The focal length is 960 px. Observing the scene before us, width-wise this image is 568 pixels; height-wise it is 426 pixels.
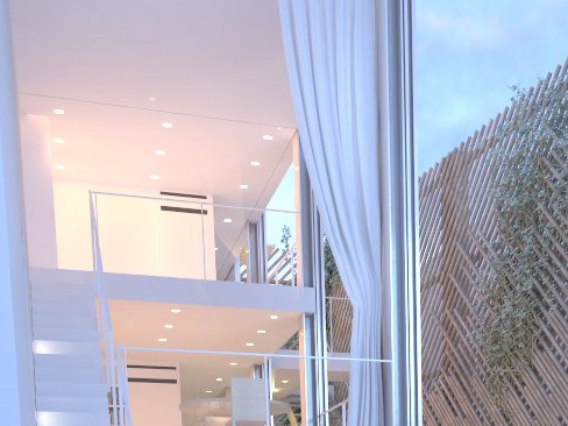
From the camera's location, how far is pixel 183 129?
745 centimetres

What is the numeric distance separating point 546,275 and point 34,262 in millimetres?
3469

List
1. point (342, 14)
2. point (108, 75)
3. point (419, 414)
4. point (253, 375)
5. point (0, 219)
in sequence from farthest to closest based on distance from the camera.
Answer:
1. point (253, 375)
2. point (108, 75)
3. point (342, 14)
4. point (419, 414)
5. point (0, 219)

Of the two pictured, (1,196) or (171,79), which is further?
(171,79)

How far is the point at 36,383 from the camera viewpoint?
5478mm

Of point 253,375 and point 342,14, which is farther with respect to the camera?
point 253,375

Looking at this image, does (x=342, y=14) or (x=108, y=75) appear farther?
(x=108, y=75)

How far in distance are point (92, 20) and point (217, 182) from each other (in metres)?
2.26

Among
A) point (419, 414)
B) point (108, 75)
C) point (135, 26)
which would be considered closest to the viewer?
point (419, 414)

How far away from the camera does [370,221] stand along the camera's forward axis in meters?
5.40

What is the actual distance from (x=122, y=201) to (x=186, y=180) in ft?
1.73

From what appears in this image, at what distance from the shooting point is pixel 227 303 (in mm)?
6920

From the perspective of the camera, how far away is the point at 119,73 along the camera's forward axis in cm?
676

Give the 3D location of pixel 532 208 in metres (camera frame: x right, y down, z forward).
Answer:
(1.76, -0.07, 7.46)

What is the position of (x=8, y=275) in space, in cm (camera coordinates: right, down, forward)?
(-75, 17, 292)

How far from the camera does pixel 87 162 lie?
8.01 metres

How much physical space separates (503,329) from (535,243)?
638 mm

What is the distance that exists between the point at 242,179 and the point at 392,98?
2.83 m

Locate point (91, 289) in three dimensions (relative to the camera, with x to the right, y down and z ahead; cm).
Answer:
(-121, 46, 661)

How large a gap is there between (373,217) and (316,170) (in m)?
0.35

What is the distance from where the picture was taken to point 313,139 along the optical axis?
17.9 ft

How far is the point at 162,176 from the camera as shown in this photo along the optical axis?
822cm

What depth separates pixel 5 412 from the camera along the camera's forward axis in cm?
280
